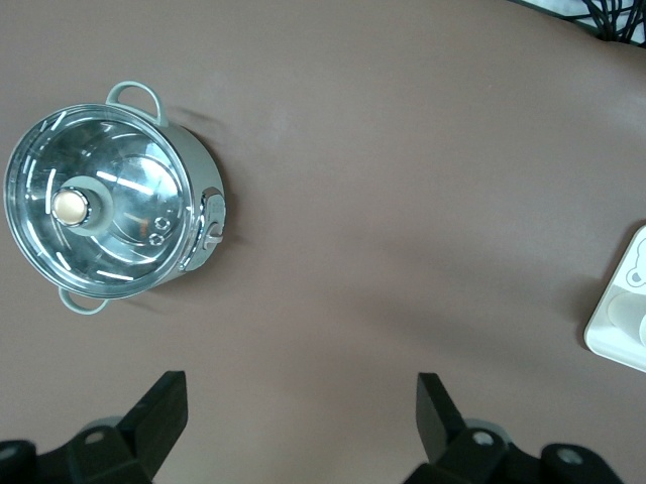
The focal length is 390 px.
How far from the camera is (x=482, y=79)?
56.4 centimetres

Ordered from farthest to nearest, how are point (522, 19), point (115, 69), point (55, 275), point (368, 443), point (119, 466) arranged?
1. point (368, 443)
2. point (115, 69)
3. point (522, 19)
4. point (55, 275)
5. point (119, 466)

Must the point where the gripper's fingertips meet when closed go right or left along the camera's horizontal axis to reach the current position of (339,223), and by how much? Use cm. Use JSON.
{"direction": "right", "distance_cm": 3.1}

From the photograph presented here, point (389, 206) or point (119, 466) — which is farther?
point (389, 206)

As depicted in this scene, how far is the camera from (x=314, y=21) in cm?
56.6

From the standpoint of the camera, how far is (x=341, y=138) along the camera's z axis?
588mm

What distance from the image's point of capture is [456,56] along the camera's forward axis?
1.844 feet

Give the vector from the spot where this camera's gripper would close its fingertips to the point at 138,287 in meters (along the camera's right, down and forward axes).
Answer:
(-0.230, -0.009, 0.336)

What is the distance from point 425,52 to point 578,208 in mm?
325

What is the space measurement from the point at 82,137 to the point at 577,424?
85.5 cm

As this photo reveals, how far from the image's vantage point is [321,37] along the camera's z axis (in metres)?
0.568

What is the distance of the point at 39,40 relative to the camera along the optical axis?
589 millimetres

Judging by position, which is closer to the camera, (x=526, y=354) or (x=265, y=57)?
(x=265, y=57)

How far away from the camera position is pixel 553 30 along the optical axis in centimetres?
55.0

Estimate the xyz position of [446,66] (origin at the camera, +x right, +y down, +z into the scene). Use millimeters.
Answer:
(175, -262, 565)

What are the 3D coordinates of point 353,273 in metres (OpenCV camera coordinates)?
(0.043, 0.043, 0.616)

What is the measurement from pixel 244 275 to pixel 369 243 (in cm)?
20.5

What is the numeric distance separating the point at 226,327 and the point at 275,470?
269 mm

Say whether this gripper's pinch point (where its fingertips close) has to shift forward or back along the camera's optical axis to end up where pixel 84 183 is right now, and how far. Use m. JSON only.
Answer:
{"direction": "forward", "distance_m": 0.278}

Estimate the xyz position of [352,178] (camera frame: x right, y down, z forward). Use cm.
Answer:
(4.0, -10.2, 59.5)

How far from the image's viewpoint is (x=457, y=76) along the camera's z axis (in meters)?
0.566

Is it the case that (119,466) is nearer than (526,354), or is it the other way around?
(119,466)

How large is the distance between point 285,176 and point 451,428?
0.522m

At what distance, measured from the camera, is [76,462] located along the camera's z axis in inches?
3.82

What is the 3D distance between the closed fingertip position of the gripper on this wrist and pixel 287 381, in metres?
0.514

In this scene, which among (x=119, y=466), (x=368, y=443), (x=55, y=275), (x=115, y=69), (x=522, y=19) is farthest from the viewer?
(x=368, y=443)

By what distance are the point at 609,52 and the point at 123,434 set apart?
0.715 m
